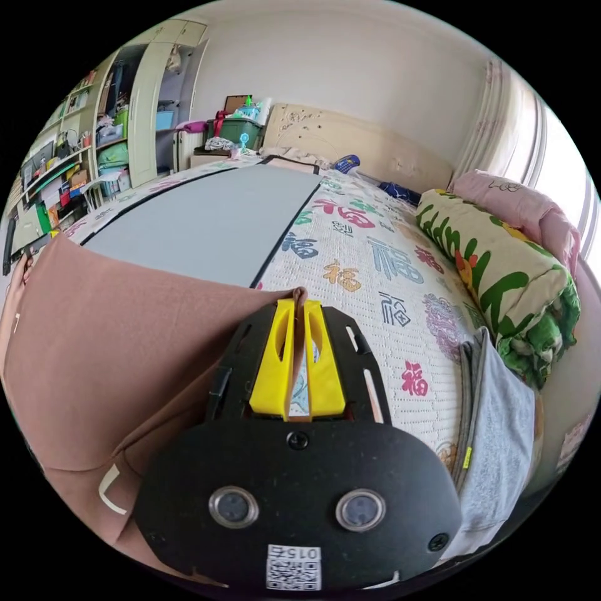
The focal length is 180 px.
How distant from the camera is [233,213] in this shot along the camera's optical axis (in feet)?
1.443

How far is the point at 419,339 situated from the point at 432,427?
171 mm

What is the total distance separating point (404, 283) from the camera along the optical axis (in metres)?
0.418

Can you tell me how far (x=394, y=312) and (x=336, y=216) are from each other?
0.446 m

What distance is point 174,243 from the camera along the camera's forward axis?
0.306m

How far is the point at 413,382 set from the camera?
23.9 centimetres

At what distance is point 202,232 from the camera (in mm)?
349

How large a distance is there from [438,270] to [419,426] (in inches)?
23.38

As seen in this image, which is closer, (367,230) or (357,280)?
(357,280)

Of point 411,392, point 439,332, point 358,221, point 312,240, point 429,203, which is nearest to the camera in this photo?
point 411,392

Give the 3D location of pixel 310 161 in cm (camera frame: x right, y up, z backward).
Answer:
(14.0, 165.6, -167.6)

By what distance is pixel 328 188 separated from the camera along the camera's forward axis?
0.961 m

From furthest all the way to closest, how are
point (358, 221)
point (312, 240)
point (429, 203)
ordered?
point (429, 203)
point (358, 221)
point (312, 240)

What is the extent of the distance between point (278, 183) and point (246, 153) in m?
1.545

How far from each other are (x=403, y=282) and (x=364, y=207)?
614 mm

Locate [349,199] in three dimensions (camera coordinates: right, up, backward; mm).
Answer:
(278, 577, -863)

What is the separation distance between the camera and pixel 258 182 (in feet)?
2.394

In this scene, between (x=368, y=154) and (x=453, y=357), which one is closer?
(x=453, y=357)

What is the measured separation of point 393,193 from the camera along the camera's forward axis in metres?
1.596

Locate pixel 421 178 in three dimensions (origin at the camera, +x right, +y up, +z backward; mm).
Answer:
(1715, 1760, -1758)

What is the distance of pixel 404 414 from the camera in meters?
0.203

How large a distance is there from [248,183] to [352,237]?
54.9 centimetres

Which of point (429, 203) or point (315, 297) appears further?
point (429, 203)
